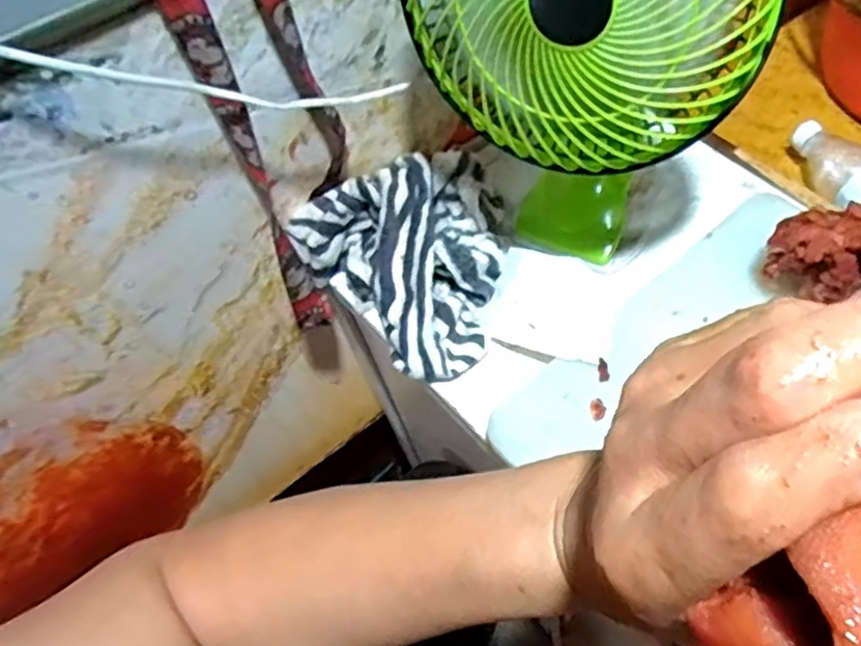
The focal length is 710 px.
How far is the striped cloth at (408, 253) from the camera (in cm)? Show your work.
Edge pixels: (415, 151), (415, 379)
Real size: about 17.7 cm
Size in pixels = 379 - 151 = 228 px
Distance = focal length * real size / size in pixels = 710 * 17.7 / 228 = 55.1 cm
